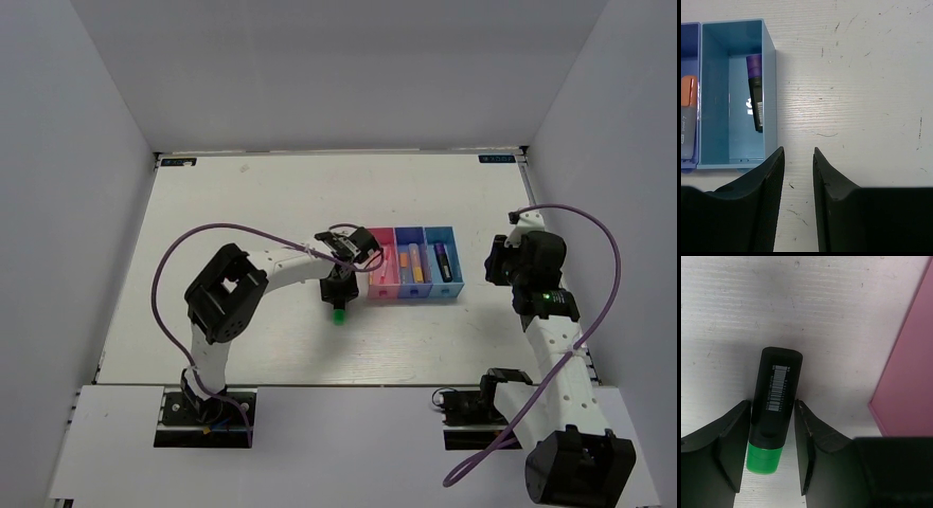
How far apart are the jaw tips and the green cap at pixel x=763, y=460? 0.042 m
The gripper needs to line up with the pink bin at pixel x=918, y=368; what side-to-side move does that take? Right: 0.074 m
